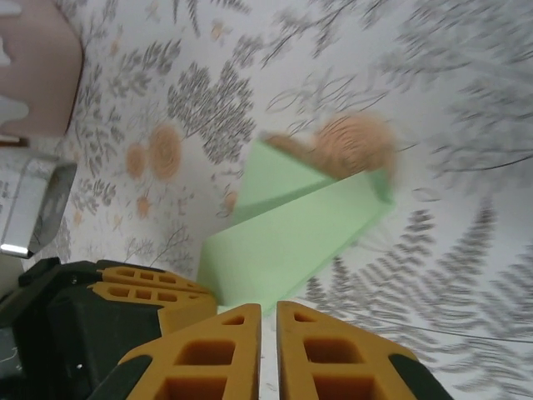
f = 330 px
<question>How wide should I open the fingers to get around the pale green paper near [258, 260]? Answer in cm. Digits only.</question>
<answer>3.9</answer>
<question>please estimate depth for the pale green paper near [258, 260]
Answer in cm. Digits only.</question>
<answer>17.9</answer>
